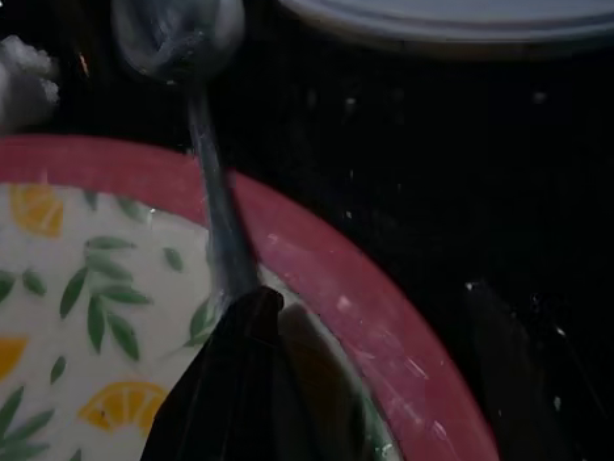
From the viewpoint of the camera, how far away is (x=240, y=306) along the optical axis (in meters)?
0.093

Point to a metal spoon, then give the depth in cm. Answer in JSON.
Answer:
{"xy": [179, 7], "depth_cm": 17.5}

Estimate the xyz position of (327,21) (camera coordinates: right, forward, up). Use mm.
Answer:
(7, 186, 73)

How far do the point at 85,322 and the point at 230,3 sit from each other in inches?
4.60

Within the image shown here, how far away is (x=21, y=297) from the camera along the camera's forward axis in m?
0.128

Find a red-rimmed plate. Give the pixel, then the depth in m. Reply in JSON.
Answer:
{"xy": [333, 294], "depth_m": 0.113}

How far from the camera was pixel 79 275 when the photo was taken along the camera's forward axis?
0.421 feet

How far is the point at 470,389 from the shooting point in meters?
0.103

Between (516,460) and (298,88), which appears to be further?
(298,88)

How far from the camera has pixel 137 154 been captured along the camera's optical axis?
141 millimetres

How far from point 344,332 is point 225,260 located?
0.098ft

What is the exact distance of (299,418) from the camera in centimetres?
8.9

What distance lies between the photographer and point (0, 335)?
4.87 inches

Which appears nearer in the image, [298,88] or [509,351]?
[509,351]

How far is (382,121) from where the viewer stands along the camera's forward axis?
0.551 feet

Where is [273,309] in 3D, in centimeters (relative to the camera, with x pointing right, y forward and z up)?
(-0.6, 9.3, -1.4)

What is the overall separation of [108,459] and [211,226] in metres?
0.052

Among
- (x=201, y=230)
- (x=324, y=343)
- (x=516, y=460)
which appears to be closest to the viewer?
(x=516, y=460)
